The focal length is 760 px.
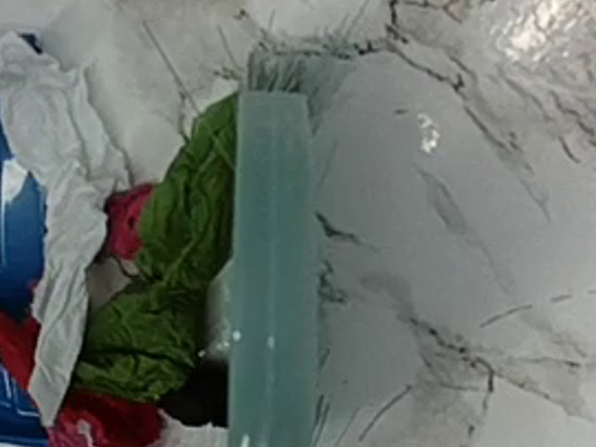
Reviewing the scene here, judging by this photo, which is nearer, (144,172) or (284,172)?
(284,172)

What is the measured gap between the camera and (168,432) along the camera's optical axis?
222 mm

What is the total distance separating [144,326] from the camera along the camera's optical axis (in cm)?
19.2

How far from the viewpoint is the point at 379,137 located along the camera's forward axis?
19.0cm

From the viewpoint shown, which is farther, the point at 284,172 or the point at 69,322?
the point at 69,322

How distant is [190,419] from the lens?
0.208 m

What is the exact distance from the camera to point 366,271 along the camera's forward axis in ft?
0.649

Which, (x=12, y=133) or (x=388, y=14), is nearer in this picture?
(x=388, y=14)

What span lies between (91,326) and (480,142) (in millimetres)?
113

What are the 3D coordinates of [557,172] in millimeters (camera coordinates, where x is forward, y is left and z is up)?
(182, -65, 13)

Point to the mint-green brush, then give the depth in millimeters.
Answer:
[271,377], 81 millimeters

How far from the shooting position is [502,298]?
0.192 metres

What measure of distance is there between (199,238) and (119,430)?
62mm

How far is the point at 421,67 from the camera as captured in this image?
0.184 m

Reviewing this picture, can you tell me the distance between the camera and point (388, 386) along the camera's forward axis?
0.667ft

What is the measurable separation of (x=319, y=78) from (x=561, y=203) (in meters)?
0.068

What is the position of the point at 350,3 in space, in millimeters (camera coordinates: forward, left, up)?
(183, -14, 55)

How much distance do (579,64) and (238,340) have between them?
0.423 feet
